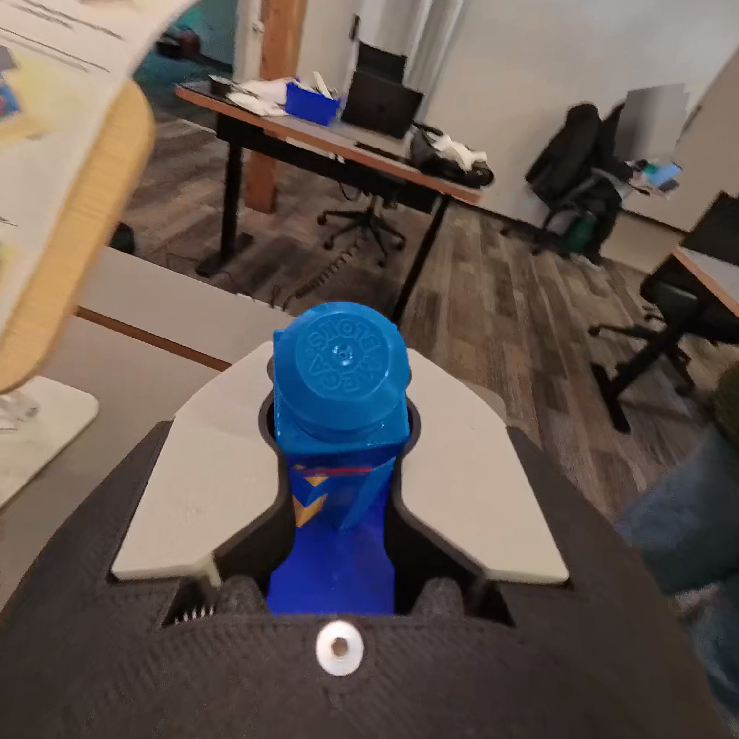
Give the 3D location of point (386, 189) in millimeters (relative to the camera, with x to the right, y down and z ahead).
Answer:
(60, -711, 1580)

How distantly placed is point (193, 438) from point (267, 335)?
0.526 metres

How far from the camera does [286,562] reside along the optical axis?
0.353 metres

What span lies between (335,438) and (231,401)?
3.0 cm

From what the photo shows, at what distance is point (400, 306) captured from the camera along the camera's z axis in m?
2.207

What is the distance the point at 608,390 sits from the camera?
2298 mm

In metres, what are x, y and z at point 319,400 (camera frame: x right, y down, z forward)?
(-0.010, 0.006, 0.079)

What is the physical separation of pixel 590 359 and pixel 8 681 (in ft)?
9.706

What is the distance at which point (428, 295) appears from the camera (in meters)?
2.624

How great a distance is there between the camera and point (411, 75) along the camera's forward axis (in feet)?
12.255

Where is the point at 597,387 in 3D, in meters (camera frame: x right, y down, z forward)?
(1.301, 0.108, 2.386)

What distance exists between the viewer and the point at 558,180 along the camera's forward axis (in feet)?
11.921

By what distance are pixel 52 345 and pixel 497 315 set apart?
2706 millimetres

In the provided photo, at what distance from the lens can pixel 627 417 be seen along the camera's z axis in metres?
2.241

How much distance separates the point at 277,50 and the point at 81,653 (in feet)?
9.450

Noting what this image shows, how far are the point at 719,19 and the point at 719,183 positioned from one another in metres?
1.775

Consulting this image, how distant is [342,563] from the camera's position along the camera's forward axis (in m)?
0.369

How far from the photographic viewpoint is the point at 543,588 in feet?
0.208
